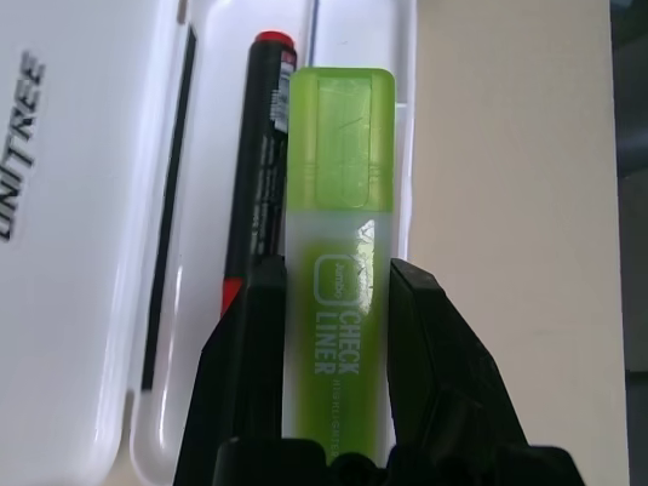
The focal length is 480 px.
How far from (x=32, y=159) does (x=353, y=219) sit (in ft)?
0.312

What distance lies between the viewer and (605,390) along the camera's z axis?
0.158 m

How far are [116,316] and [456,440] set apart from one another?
0.396ft

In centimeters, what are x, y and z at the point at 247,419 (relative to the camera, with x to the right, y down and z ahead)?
(-1.2, 2.8, 7.3)

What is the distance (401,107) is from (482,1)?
0.057 m

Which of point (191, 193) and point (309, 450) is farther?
point (191, 193)

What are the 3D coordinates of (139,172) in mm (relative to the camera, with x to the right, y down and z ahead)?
(-65, -25, 167)

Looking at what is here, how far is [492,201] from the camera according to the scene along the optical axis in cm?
17.4

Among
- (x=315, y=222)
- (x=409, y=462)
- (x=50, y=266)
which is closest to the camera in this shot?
(x=409, y=462)

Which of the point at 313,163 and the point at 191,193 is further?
the point at 191,193

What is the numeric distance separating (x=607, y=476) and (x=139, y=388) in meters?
0.154

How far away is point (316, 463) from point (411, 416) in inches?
1.39

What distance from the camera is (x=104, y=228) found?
0.154 meters

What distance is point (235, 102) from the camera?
0.182 metres

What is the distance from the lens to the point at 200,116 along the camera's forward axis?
0.182 m

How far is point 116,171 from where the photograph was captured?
0.160 m

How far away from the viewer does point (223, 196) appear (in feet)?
0.575

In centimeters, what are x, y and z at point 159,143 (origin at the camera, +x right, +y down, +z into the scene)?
(-6.0, -3.6, 17.1)

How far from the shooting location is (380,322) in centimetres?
11.0

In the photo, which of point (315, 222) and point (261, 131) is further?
point (261, 131)

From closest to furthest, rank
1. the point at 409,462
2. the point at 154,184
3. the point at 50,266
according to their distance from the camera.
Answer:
the point at 409,462
the point at 50,266
the point at 154,184

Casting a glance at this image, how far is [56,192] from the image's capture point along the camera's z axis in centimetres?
13.9
